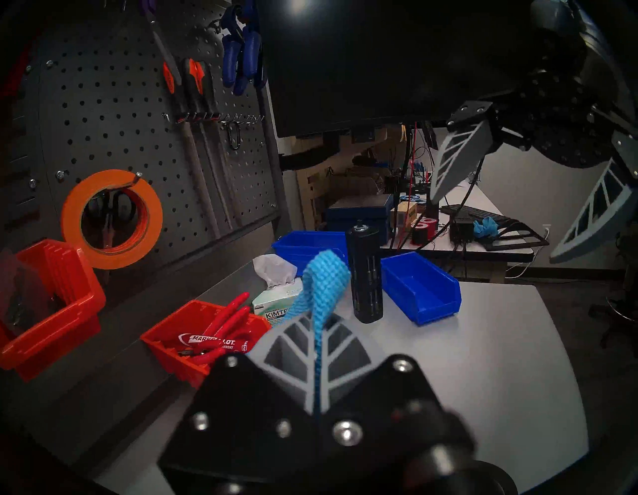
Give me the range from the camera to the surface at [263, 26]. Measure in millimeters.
Approximately 334 mm.
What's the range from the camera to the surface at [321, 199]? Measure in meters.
Roughly 1.020 m.
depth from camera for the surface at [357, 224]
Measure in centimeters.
The depth is 46.3 cm.
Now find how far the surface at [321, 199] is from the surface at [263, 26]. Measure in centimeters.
I'd say 71.1 cm.
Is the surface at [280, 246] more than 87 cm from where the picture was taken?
nope
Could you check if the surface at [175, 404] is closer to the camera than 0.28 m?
nope
